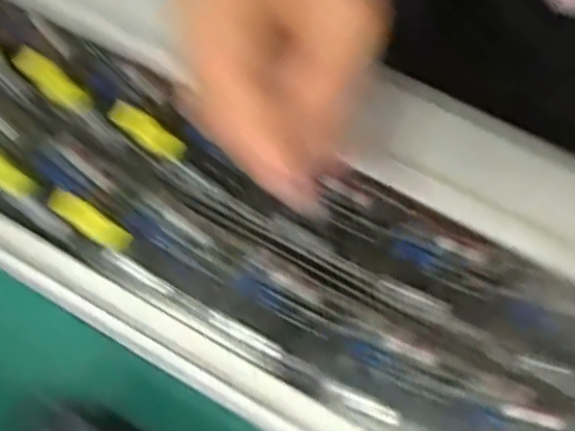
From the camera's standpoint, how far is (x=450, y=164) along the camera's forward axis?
0.281 metres

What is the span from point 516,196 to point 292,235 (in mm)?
97

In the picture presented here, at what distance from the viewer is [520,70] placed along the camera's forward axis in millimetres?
430

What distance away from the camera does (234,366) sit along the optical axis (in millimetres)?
269

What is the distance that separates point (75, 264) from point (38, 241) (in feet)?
0.062

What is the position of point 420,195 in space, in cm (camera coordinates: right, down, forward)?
(5.7, -0.9, 28.0)

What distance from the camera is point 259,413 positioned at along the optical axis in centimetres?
26.2

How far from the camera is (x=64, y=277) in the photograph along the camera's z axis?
0.909 feet

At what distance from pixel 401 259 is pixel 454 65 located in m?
0.201

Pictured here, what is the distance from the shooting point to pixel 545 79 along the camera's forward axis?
16.93 inches

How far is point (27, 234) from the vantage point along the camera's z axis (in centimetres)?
28.1

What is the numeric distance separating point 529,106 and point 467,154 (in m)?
0.182

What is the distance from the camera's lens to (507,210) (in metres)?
0.278

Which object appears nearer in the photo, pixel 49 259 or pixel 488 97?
pixel 49 259

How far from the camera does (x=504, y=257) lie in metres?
0.272

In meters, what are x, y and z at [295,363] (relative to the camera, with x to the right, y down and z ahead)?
(0.003, 0.061, 0.270)

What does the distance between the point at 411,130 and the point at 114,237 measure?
0.445 feet

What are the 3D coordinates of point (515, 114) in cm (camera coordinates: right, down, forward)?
(15.3, -6.8, 43.7)

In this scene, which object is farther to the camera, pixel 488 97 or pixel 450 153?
pixel 488 97

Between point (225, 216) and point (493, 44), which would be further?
point (493, 44)

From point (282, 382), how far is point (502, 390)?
0.089 meters
